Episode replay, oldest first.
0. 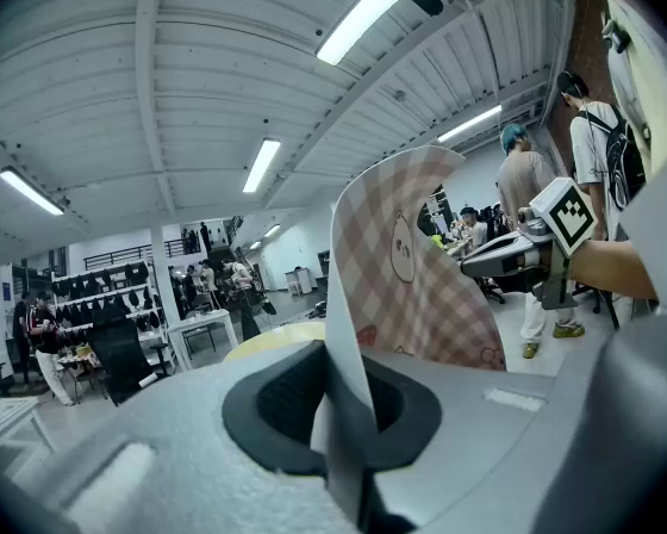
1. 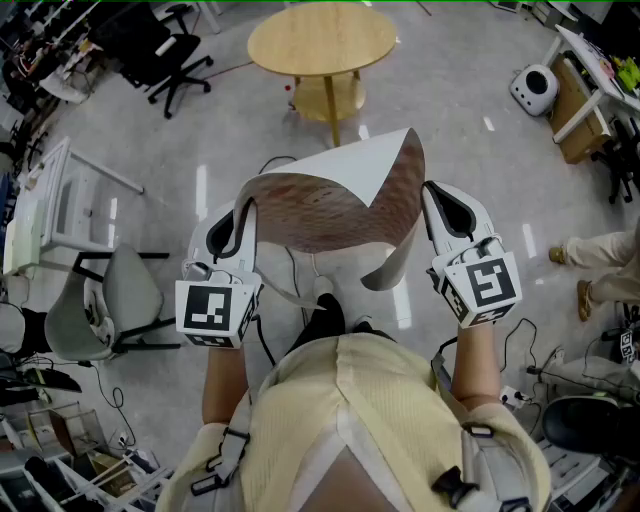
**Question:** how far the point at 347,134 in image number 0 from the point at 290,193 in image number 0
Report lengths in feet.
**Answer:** approx. 7.0 ft

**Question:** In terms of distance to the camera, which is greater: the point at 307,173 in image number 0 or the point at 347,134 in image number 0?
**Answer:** the point at 307,173 in image number 0

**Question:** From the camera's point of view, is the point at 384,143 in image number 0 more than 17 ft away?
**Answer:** no

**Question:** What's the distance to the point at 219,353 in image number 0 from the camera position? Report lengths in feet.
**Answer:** approx. 8.6 ft

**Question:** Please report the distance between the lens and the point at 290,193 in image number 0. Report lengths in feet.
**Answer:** approx. 13.3 ft

